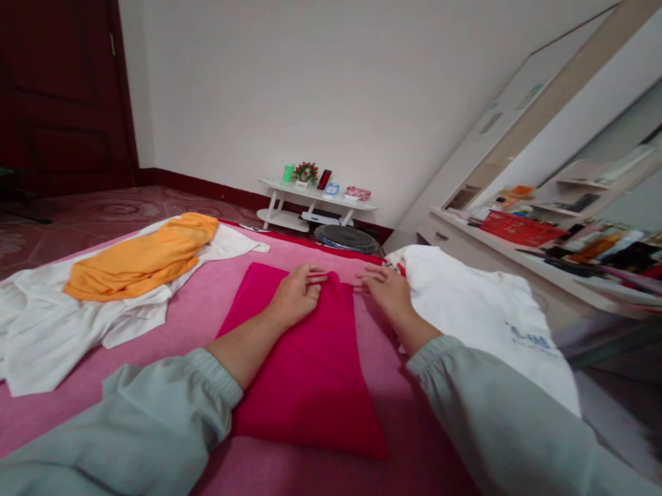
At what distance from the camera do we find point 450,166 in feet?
5.472

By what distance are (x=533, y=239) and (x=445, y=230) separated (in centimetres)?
29.2

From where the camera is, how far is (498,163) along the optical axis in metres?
1.292

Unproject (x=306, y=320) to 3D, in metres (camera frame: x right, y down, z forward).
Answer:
(-0.037, 0.143, 0.312)

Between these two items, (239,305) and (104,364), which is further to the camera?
(239,305)

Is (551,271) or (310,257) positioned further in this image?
(551,271)

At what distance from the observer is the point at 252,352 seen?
216mm

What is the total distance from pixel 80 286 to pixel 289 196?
75.12 inches

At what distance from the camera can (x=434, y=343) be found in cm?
26.4

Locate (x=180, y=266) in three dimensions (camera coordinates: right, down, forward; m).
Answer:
(-0.261, 0.042, 0.331)

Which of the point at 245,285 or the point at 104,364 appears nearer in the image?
the point at 104,364

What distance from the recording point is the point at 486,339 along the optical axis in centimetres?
37.0

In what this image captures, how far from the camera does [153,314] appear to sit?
0.825ft

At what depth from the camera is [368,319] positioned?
395 mm

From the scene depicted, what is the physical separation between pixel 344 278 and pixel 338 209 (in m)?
1.858

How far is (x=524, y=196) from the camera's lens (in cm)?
124.1

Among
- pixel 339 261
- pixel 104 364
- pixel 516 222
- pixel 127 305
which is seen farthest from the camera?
pixel 516 222

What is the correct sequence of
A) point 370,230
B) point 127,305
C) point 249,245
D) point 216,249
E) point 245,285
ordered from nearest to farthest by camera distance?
1. point 127,305
2. point 245,285
3. point 216,249
4. point 249,245
5. point 370,230

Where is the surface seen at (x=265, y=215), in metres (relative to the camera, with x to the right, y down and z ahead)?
(-0.588, -0.390, 1.811)

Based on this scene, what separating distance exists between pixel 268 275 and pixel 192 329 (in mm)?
150

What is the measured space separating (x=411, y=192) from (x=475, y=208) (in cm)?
60.3

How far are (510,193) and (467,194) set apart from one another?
181 mm

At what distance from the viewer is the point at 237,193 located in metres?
2.230
